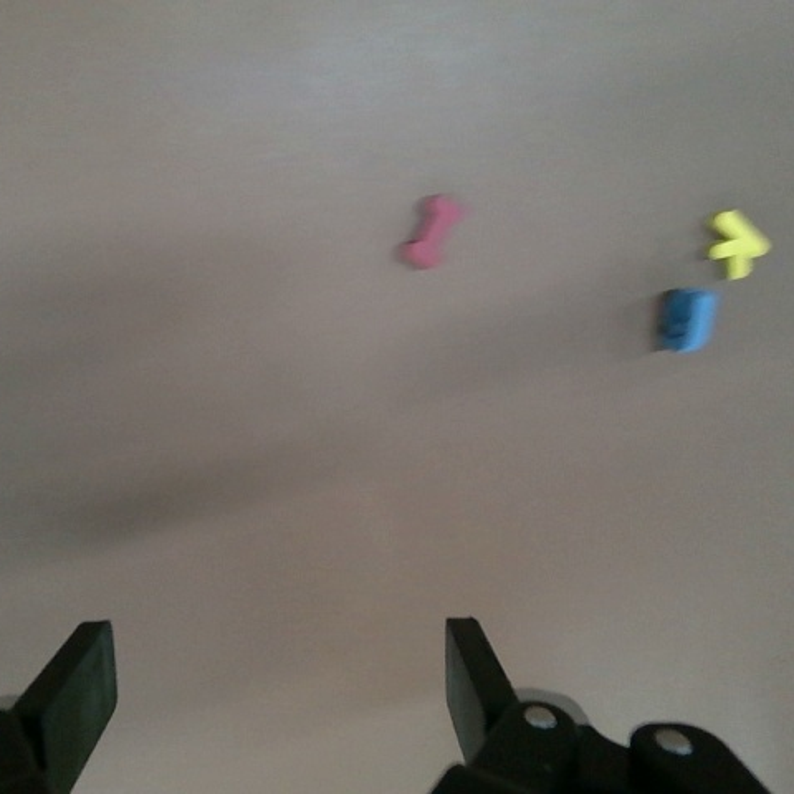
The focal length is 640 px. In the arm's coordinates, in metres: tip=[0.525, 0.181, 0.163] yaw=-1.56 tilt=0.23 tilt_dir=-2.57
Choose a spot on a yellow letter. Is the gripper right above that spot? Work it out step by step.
Yellow letter: pixel (738, 245)
Where the gripper would land: (256, 416)
Error right in the image ≈ 0.252 m
Error up in the image ≈ 0.079 m
Image right, in the arm's axes = (cos(yaw), sin(yaw)) = (cos(-1.56), sin(-1.56)) = (0.011, -1.000)
Image up, in the arm's axes = (-sin(yaw), cos(yaw)) = (1.000, 0.011)
Move = error right × image right + error up × image up = 0.252 × (0.011, -1.000) + 0.079 × (1.000, 0.011) = (0.082, -0.251) m
Target = tip + move = (0.525, 0.181) + (0.082, -0.251) = (0.607, -0.070) m
Distance to move = √(0.082² + (-0.251)²) = 0.264 m
Lined up (within 0.02 m)? 0.264 ≥ 0.02, so no
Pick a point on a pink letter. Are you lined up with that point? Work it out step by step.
Pink letter: pixel (432, 230)
Where the gripper would land: (256, 416)
Error right in the image ≈ 0.087 m
Error up in the image ≈ 0.089 m
Image right, in the arm's axes = (cos(yaw), sin(yaw)) = (cos(-1.56), sin(-1.56)) = (0.011, -1.000)
Image up, in the arm's axes = (-sin(yaw), cos(yaw)) = (1.000, 0.011)
Move = error right × image right + error up × image up = 0.087 × (0.011, -1.000) + 0.089 × (1.000, 0.011) = (0.090, -0.086) m
Target = tip + move = (0.525, 0.181) + (0.090, -0.086) = (0.615, 0.095) m
Distance to move = √(0.090² + (-0.086)²) = 0.124 m
Lined up (within 0.02 m)? 0.124 ≥ 0.02, so no
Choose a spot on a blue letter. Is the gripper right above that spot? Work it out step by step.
Blue letter: pixel (688, 318)
Where the gripper would land: (256, 416)
Error right in the image ≈ 0.225 m
Error up in the image ≈ 0.044 m
Image right, in the arm's axes = (cos(yaw), sin(yaw)) = (cos(-1.56), sin(-1.56)) = (0.011, -1.000)
Image up, in the arm's axes = (-sin(yaw), cos(yaw)) = (1.000, 0.011)
Move = error right × image right + error up × image up = 0.225 × (0.011, -1.000) + 0.044 × (1.000, 0.011) = (0.046, -0.225) m
Target = tip + move = (0.525, 0.181) + (0.046, -0.225) = (0.571, -0.044) m
Distance to move = √(0.046² + (-0.225)²) = 0.230 m
Lined up (within 0.02 m)? 0.230 ≥ 0.02, so no
